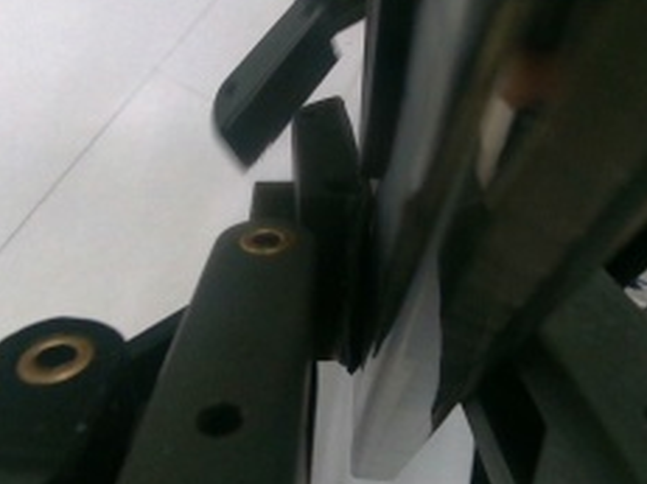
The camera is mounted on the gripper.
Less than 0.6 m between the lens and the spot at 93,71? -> Yes.
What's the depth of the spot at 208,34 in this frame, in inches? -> 12.6 in.
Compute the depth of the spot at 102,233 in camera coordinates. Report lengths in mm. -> 238 mm.
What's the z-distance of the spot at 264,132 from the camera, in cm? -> 15.3 cm.
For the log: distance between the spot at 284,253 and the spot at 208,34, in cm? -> 27.4 cm.
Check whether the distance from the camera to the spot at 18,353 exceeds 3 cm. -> Yes.
